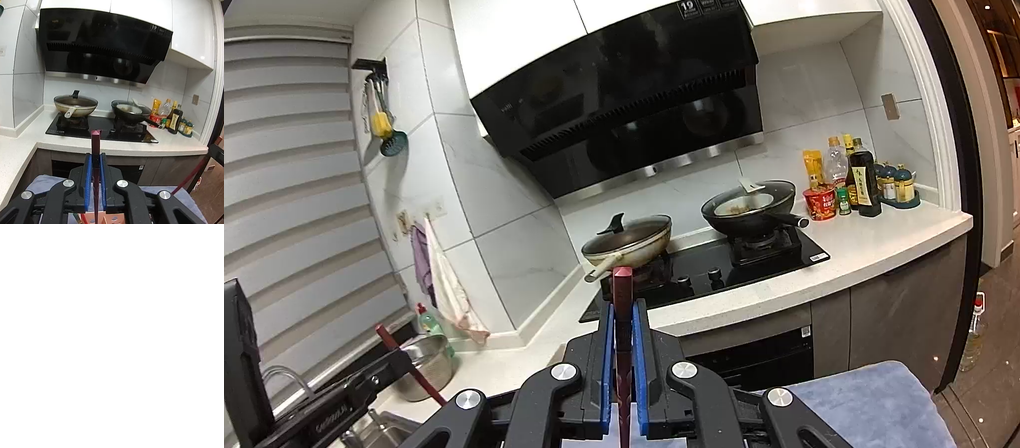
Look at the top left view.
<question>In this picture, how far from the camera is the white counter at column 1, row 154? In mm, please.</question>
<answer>459 millimeters</answer>
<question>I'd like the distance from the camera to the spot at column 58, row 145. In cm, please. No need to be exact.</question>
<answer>68 centimeters</answer>
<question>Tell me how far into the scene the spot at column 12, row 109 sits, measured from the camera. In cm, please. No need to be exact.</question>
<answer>59 centimeters</answer>
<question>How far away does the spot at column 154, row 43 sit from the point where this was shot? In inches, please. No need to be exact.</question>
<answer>33 inches</answer>
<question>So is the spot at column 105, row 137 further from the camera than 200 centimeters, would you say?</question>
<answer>No</answer>
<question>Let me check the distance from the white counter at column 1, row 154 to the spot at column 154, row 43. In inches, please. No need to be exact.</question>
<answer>44 inches</answer>
